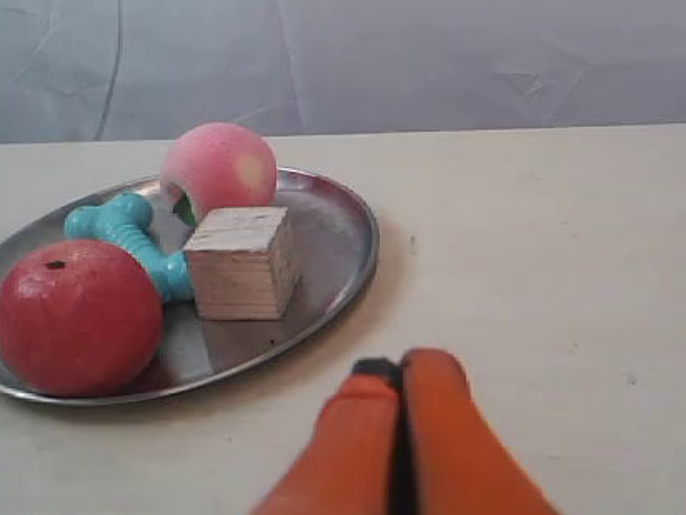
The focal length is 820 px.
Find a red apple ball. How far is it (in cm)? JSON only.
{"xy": [77, 317], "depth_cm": 41.3}
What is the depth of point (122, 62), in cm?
86.7
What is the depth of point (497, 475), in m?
0.083
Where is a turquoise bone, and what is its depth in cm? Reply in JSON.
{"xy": [127, 232], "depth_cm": 55.3}
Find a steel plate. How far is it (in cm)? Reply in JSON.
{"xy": [333, 270], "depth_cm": 53.1}
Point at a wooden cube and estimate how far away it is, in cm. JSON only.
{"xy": [238, 260], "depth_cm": 47.3}
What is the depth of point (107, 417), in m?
0.430
